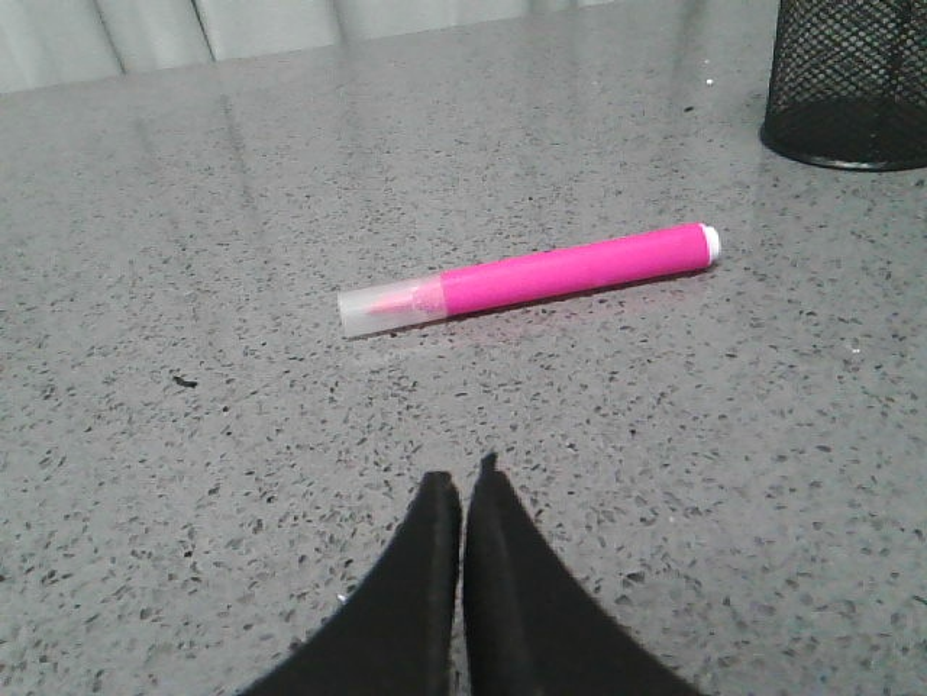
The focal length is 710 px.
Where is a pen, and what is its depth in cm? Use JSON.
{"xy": [530, 277], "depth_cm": 23.4}
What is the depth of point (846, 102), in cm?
27.9
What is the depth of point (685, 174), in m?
0.307
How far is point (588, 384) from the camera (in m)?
0.201
